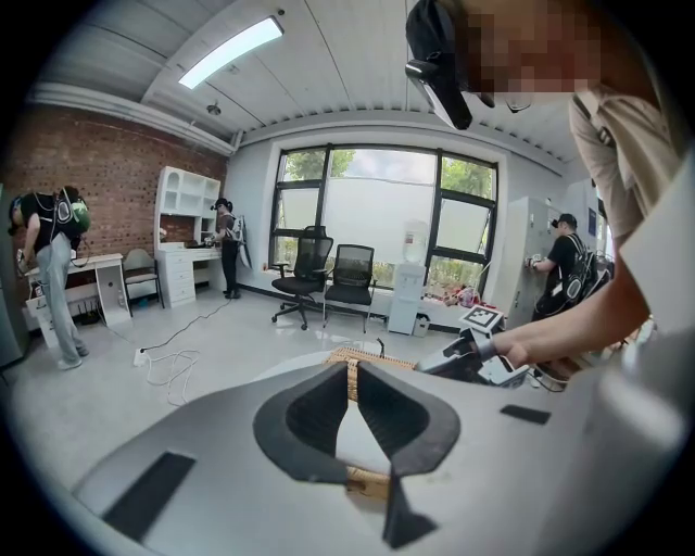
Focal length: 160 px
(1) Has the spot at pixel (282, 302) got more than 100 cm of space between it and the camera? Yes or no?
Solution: Yes
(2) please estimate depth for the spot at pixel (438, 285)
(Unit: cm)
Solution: 231.3 cm
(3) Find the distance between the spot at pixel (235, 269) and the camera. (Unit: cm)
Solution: 236.7 cm
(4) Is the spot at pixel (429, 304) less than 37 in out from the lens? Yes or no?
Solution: No
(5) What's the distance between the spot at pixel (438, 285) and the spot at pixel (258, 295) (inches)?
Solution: 114.0 in
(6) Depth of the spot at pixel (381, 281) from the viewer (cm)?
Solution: 255.2 cm
